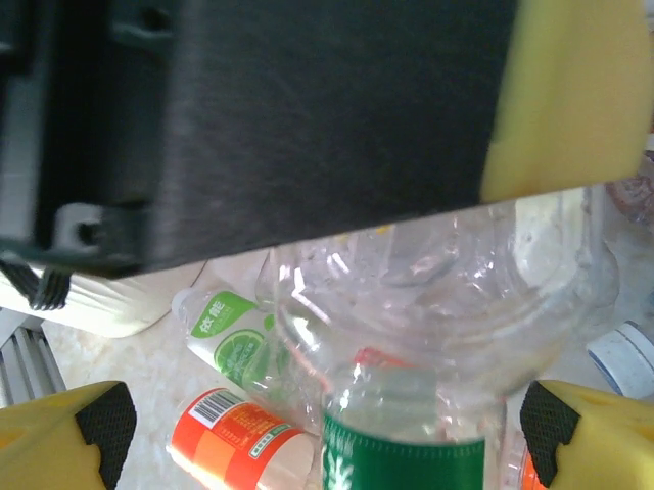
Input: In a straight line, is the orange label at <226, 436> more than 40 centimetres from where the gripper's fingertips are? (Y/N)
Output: N
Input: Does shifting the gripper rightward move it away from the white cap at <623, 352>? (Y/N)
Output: N
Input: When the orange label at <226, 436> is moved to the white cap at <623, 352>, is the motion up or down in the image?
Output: up
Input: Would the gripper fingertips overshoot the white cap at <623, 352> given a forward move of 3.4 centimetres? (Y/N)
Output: N
